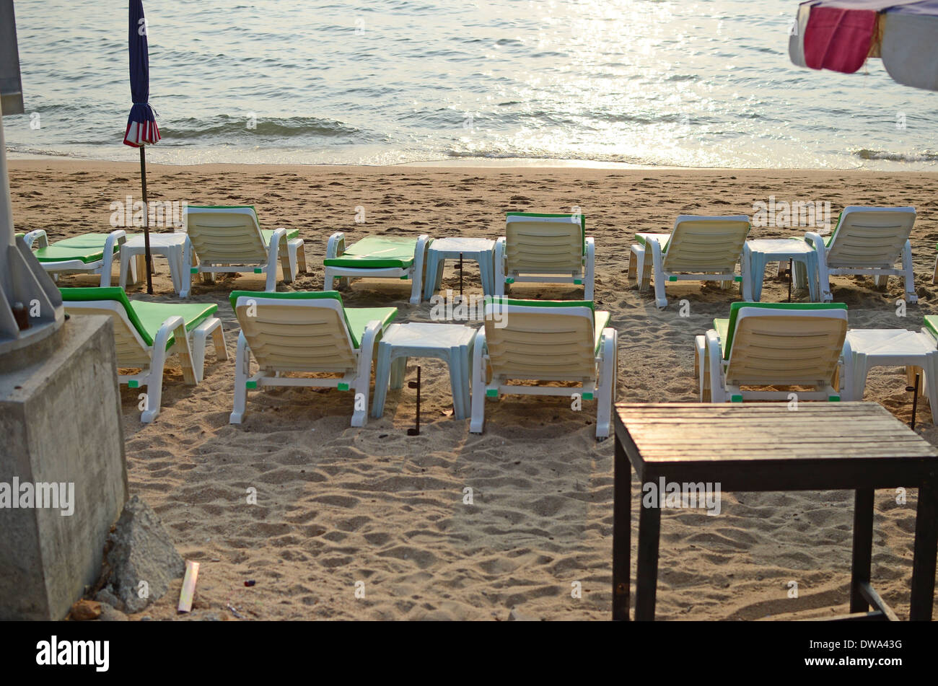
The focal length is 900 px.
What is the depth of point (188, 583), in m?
3.285
